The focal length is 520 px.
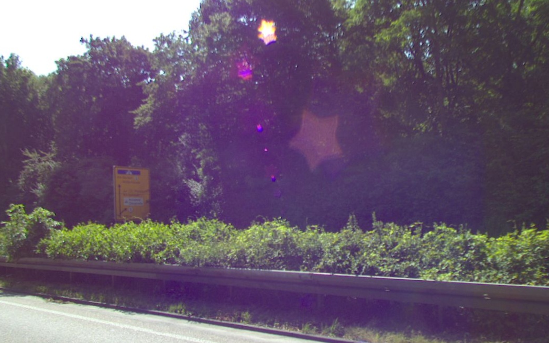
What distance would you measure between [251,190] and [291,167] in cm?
301

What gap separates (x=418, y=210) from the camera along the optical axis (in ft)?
82.9

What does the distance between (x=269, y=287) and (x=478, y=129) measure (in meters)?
21.7

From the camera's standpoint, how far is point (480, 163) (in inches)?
942

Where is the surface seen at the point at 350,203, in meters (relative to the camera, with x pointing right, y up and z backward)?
(4.11, -1.70, -27.98)

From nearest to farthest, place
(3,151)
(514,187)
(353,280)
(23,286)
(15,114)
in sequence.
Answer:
1. (353,280)
2. (23,286)
3. (514,187)
4. (3,151)
5. (15,114)

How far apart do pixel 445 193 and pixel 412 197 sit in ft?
5.53

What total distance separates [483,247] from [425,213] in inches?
738

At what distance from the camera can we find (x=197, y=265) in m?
9.37

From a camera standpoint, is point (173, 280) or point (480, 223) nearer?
point (173, 280)

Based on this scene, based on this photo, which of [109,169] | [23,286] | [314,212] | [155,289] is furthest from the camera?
[109,169]

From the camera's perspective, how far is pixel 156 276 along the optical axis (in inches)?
402

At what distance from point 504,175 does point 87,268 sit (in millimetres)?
18043

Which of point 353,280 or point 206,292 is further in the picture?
point 206,292

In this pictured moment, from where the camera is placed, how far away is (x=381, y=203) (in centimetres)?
2689

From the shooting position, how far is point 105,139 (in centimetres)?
5398

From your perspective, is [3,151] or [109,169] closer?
[109,169]

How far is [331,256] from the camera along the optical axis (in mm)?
7836

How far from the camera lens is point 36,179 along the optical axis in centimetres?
5522

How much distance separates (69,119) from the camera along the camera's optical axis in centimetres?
5658

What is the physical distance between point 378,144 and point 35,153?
47.5 meters

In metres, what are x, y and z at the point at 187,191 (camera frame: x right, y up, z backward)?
(-6.59, -1.50, -39.85)

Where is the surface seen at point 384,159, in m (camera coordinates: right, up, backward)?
(5.83, 0.57, -27.64)
